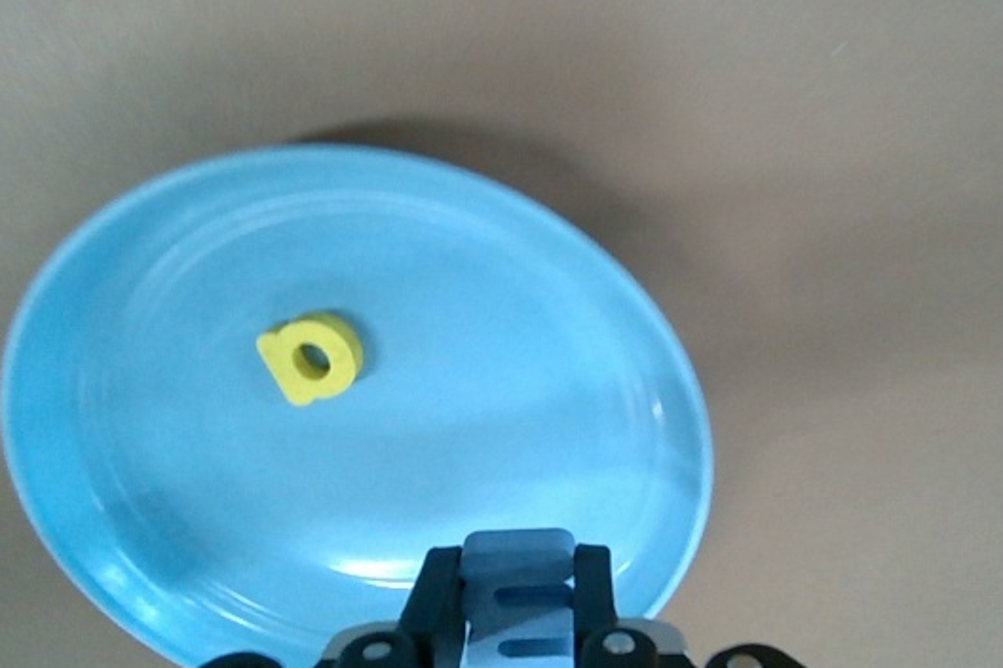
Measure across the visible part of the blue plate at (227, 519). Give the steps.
True span: about 18.6 cm
Edge pixels: (8, 457), (679, 345)
Span in pixels = sqrt((679 - 8)^2 + (457 - 345)^2) = 680 px
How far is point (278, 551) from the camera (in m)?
0.243
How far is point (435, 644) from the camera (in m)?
0.128
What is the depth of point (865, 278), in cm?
20.9
